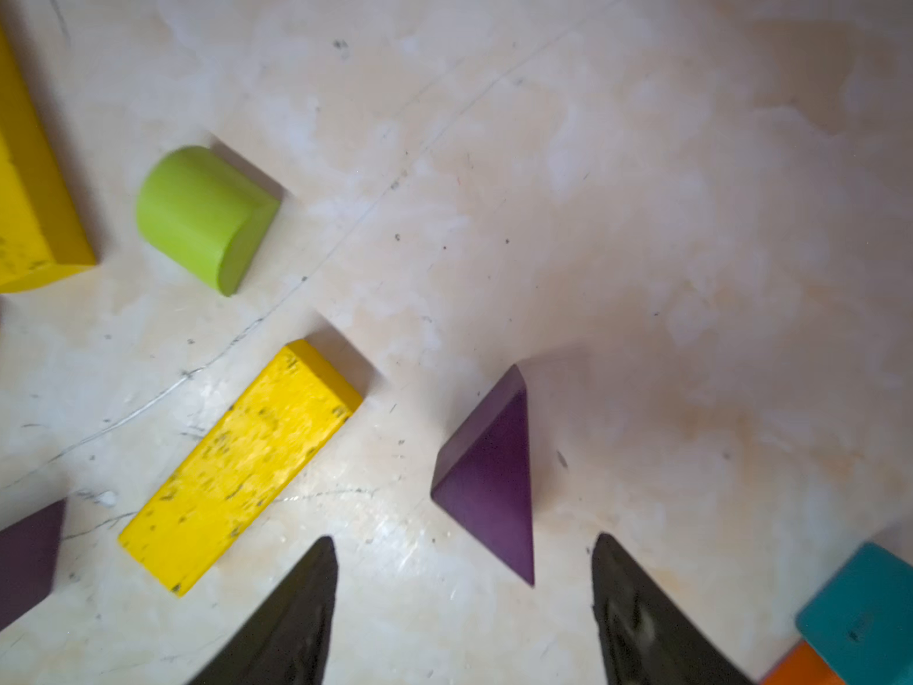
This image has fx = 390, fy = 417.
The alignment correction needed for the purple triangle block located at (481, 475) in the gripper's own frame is 7 millimeters right and 6 millimeters up.
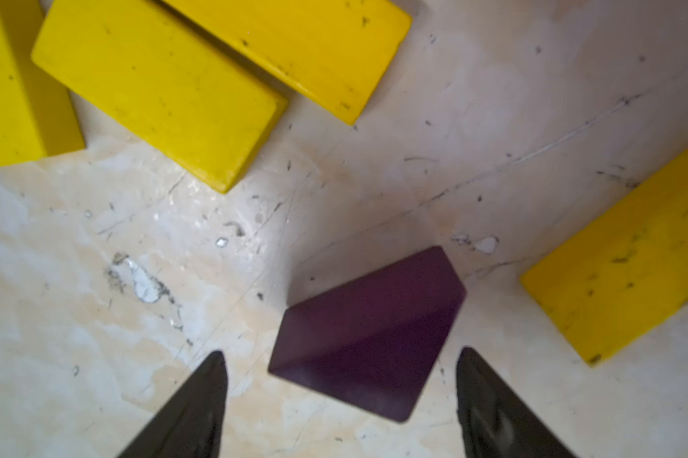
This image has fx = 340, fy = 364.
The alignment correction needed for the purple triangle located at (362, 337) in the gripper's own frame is 7 millimeters right and 13 millimeters up.
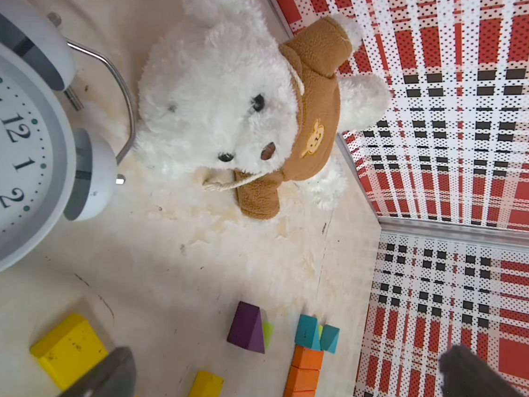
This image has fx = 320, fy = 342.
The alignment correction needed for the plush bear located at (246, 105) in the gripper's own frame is 28 millimeters left and 35 millimeters up.
